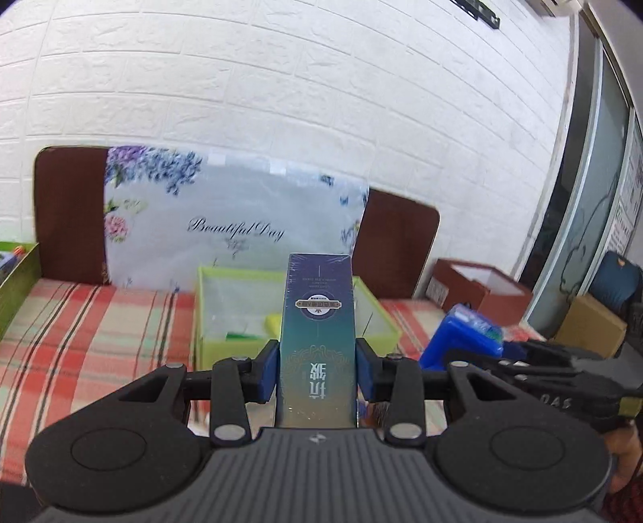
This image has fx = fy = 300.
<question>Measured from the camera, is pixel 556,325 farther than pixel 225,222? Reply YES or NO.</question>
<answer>YES.</answer>
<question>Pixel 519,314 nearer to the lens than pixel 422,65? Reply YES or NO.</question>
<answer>NO.</answer>
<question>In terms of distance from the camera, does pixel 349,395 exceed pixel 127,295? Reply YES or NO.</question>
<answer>NO.</answer>
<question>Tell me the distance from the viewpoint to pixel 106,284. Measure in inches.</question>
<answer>18.1 inches.</answer>
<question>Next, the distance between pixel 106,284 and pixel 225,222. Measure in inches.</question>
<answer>10.4 inches.</answer>
